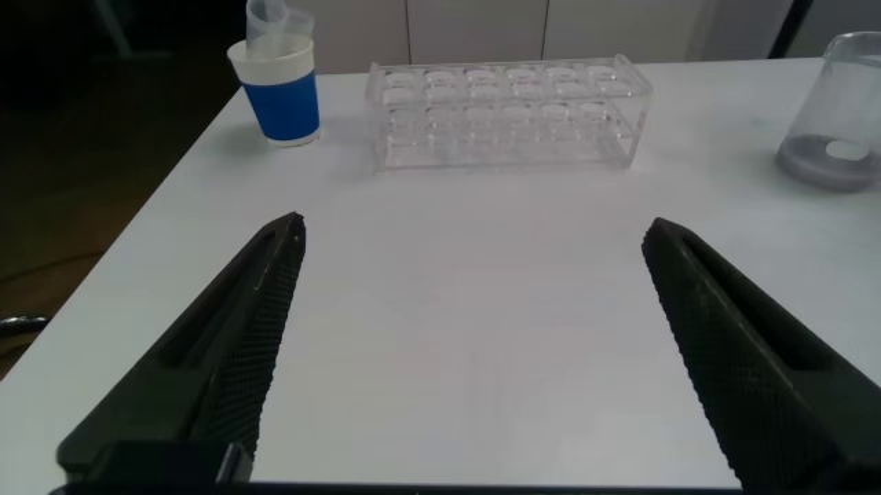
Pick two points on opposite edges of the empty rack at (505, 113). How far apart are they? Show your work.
Actual size ≈ 9.6 cm
Opposite edges: (506, 62), (507, 166)
Apparent size = √((507 − 506)² + (166 − 62)²) = 104 px
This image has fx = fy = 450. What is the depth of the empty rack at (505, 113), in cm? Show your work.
Depth = focal length × actual size ÷ apparent size = 450 × 9.6 ÷ 104 = 41.5 cm
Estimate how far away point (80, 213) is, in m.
1.704
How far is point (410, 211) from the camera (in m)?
0.366
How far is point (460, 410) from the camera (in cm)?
23.9
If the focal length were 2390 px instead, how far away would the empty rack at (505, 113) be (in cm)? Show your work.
Depth = focal length × actual size ÷ apparent size = 2390 × 9.6 ÷ 104 = 220.6 cm
